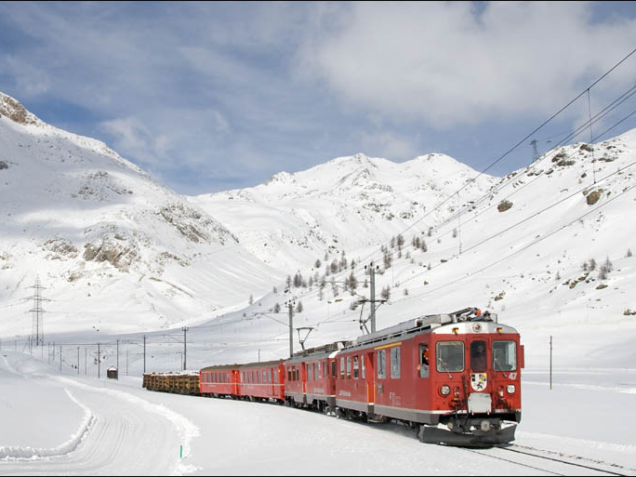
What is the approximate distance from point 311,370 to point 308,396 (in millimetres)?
1606

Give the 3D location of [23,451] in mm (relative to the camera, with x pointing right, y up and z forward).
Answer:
(-6738, -4876, 14773)

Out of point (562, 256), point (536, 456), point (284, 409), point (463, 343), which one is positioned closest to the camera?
point (536, 456)

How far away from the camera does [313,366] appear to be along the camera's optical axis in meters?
32.8

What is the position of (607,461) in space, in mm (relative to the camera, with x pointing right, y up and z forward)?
(6727, -5185, 15166)

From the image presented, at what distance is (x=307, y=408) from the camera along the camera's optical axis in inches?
1458

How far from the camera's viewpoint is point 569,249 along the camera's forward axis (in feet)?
221

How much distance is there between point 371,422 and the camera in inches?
1050

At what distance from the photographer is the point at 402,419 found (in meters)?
20.8

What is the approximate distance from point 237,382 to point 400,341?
31392mm

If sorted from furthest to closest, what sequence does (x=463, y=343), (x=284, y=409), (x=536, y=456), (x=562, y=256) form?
(x=562, y=256) → (x=284, y=409) → (x=463, y=343) → (x=536, y=456)

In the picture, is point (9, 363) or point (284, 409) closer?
point (284, 409)

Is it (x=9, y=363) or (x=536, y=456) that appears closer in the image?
(x=536, y=456)

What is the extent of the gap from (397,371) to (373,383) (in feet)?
10.0

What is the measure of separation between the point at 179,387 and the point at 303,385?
104ft

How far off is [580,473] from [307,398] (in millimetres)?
22038

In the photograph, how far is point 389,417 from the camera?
2195 centimetres

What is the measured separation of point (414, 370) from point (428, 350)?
0.97 meters

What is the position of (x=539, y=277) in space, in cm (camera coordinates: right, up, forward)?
(2231, -393, 6561)

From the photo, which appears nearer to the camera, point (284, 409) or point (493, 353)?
point (493, 353)

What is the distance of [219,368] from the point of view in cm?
5349

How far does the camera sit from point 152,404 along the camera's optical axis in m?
39.3

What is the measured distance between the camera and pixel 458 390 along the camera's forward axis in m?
18.2
